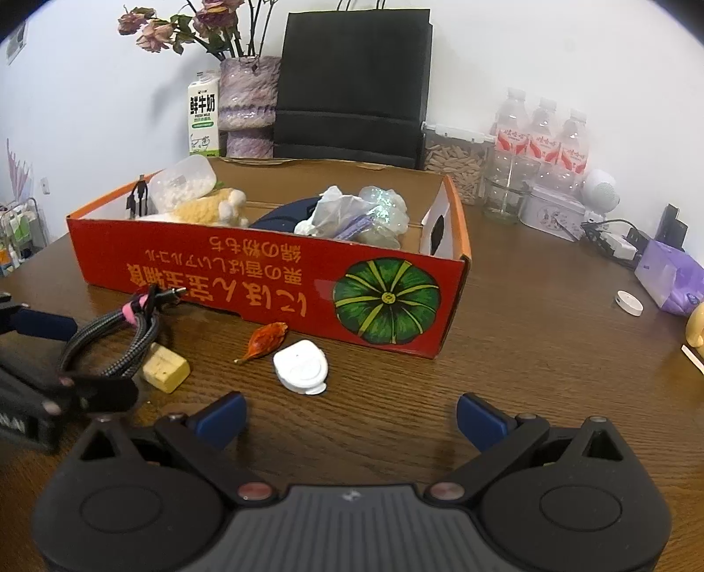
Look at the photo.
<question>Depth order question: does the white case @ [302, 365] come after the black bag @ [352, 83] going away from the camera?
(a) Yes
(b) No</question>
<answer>b</answer>
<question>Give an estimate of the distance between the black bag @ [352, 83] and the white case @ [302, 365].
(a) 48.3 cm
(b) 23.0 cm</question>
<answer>a</answer>
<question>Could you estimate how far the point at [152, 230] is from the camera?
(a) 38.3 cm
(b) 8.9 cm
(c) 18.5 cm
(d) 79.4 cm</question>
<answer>c</answer>
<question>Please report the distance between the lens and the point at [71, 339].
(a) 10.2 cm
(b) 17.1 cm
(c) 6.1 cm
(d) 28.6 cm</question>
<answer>b</answer>
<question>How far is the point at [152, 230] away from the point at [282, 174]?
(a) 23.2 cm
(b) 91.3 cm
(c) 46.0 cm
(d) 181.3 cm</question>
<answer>a</answer>
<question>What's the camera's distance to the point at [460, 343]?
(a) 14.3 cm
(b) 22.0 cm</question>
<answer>b</answer>
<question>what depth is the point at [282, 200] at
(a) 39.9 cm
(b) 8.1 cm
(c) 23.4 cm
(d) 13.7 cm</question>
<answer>a</answer>
